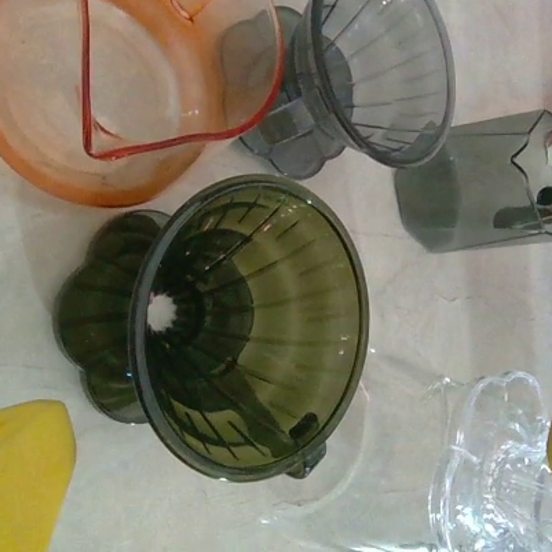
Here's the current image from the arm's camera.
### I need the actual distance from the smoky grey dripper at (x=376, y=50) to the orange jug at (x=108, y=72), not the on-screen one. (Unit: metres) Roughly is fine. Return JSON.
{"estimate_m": 0.14}

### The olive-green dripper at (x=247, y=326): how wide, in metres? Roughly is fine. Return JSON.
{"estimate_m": 0.13}

